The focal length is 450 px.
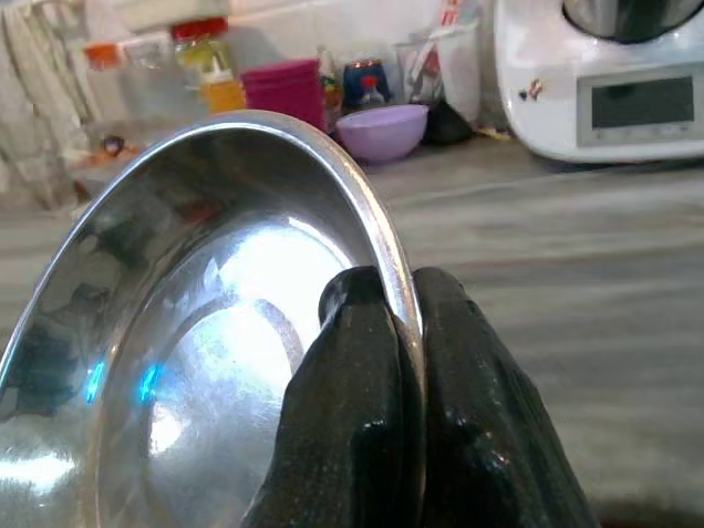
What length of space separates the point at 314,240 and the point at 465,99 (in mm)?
613

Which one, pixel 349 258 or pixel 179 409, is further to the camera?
pixel 179 409

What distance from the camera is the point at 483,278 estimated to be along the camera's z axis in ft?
1.077

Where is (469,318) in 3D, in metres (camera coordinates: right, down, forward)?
(0.019, 0.009, 0.074)

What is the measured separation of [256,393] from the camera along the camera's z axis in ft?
0.451

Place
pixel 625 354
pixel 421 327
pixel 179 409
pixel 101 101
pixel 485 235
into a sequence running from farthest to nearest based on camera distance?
1. pixel 101 101
2. pixel 485 235
3. pixel 625 354
4. pixel 179 409
5. pixel 421 327

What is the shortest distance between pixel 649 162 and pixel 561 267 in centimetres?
22.9

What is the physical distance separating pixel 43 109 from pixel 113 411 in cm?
102.6

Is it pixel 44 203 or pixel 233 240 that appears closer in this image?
pixel 233 240

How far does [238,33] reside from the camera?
0.810 m

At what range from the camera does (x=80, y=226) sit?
0.155 metres

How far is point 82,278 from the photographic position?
0.534 feet

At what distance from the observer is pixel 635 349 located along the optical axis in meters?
0.240

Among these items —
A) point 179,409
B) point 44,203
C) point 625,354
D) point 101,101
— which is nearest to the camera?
point 179,409

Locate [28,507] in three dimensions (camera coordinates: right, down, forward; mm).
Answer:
(-104, 78, 148)

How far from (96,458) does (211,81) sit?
546 millimetres

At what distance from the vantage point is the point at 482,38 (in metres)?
0.652

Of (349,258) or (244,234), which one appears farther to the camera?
(244,234)

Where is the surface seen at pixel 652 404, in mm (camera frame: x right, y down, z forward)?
(138, 64, 207)

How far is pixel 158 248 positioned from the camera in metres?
0.169

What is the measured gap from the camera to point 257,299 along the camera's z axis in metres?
0.153

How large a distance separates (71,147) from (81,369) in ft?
3.249

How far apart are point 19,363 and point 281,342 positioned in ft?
0.307
